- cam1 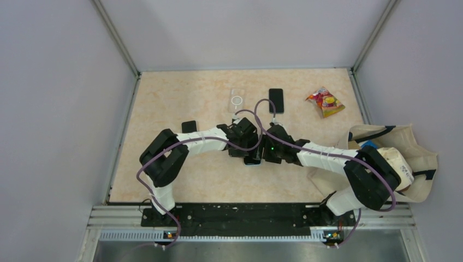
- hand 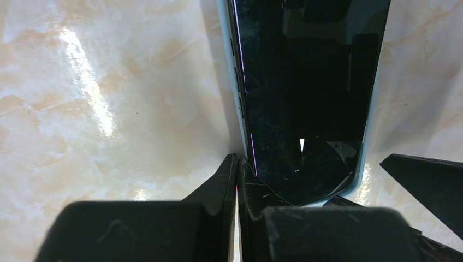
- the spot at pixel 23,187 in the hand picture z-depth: 0.141 m
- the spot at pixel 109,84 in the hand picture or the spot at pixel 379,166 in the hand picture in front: the spot at pixel 109,84 in the hand picture
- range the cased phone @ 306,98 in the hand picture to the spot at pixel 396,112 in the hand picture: 0.069 m
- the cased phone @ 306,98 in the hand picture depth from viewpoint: 0.131 m
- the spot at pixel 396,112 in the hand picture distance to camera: 0.152 m
